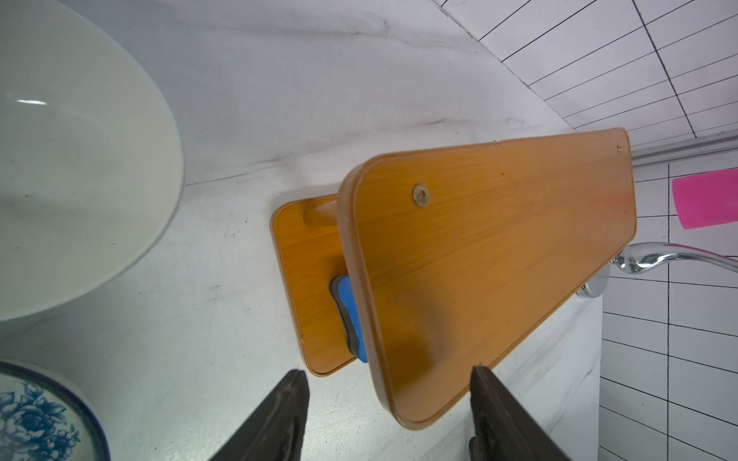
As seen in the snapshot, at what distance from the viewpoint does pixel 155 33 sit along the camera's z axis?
0.542 feet

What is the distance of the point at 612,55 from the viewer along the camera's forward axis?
14.77 inches

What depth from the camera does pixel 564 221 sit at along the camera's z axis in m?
0.162

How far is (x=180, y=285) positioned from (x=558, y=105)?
61.9 centimetres

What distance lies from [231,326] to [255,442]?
0.137 meters

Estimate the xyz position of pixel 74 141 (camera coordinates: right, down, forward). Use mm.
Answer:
(-169, -46, 142)

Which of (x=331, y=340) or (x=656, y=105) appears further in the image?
(x=656, y=105)

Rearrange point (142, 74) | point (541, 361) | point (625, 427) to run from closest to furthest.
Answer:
point (142, 74) → point (541, 361) → point (625, 427)

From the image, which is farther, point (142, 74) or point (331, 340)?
point (331, 340)

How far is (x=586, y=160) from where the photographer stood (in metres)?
0.182

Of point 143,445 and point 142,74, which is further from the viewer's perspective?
point 143,445

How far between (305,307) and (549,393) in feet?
1.485

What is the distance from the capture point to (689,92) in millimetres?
416

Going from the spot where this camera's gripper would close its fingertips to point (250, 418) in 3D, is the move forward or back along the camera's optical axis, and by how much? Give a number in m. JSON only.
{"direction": "back", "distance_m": 0.019}

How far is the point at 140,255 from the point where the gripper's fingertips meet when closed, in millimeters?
115

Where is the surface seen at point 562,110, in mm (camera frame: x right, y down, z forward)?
(346, -220, 498)

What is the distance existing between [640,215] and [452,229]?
75.2 centimetres

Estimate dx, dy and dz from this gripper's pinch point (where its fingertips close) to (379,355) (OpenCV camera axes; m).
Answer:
(-0.001, -0.012, -0.010)

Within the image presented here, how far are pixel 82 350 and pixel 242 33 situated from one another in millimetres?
216

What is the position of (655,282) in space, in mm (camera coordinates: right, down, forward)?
(590, 102, 556)

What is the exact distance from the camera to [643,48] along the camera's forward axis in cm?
35.8

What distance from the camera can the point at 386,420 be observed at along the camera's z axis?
0.254 m

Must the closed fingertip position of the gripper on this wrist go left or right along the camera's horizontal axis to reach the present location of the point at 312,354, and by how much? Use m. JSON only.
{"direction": "left", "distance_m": 0.056}

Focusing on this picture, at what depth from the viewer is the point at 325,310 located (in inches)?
8.50

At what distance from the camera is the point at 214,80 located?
0.182 metres

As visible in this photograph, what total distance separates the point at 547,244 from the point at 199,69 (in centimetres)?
24.9

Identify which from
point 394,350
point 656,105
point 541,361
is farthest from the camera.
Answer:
point 656,105
